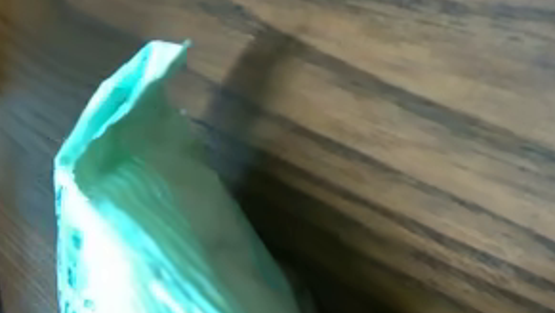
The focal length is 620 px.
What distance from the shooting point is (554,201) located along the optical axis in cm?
6.7

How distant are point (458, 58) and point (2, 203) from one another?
0.166 meters

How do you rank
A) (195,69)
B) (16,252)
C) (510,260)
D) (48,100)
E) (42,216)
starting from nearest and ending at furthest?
1. (510,260)
2. (195,69)
3. (48,100)
4. (42,216)
5. (16,252)

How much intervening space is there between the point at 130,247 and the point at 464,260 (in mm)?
43

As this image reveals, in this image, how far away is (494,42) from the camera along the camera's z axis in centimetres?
6.9

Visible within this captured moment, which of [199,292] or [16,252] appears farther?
[16,252]

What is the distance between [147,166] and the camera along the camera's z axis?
3.44 inches

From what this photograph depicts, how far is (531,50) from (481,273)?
0.027 metres

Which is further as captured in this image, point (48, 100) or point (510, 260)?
point (48, 100)

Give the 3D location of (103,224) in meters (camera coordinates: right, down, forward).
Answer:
(-0.023, 0.009, 0.083)

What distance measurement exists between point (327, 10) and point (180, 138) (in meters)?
0.028

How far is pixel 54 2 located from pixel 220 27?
0.057m

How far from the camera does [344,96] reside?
85 millimetres

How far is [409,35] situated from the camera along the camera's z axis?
76 mm

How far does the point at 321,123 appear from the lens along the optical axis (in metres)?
0.090

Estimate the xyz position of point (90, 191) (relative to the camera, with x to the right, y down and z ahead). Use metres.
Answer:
(-0.025, 0.005, 0.084)

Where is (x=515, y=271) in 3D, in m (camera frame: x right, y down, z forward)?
(0.028, 0.014, 0.072)

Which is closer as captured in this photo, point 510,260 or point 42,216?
point 510,260

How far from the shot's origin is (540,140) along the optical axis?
0.067 meters

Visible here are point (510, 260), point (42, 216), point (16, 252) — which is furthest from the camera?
point (16, 252)

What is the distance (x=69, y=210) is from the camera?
0.290ft

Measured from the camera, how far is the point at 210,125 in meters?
0.108

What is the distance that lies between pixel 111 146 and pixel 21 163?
10.2 cm
